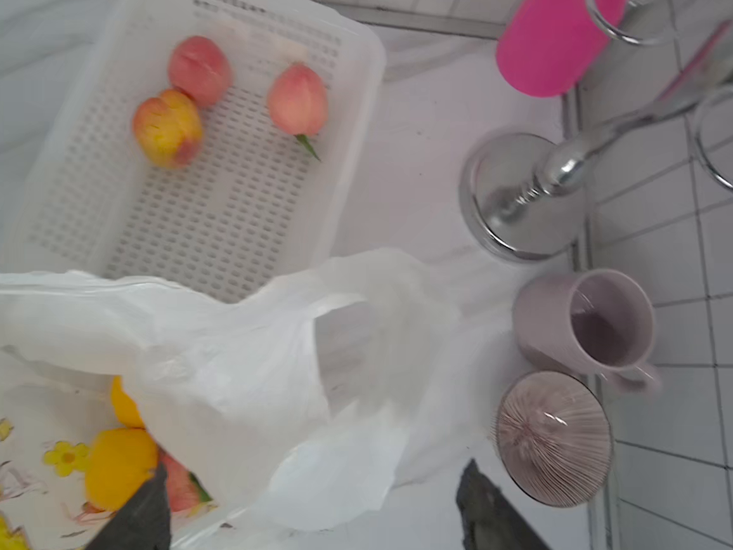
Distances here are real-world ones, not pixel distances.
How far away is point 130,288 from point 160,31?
0.34m

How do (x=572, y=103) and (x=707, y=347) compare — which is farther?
(x=572, y=103)

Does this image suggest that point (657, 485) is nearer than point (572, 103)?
Yes

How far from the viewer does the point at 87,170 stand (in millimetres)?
380

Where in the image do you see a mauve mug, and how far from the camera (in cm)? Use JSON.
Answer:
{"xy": [590, 326], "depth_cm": 47.4}

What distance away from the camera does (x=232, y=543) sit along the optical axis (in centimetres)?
40.8

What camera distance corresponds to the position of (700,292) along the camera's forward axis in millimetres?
444

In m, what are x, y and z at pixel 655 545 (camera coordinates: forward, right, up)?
(0.471, 0.279, -0.247)

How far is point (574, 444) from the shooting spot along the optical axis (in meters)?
0.45

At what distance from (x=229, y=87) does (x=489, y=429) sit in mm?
470

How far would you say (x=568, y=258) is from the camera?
1.770 ft

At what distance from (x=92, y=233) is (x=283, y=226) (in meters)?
0.20

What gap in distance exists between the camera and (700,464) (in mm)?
431

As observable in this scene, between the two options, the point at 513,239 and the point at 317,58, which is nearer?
the point at 317,58

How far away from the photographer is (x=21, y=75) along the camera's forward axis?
17.48 inches

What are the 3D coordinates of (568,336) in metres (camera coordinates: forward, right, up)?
(0.419, 0.180, -0.051)

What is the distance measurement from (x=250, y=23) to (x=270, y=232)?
0.21 metres

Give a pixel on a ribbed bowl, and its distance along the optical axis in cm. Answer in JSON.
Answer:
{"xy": [553, 438], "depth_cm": 46.0}

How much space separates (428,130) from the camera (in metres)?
0.54
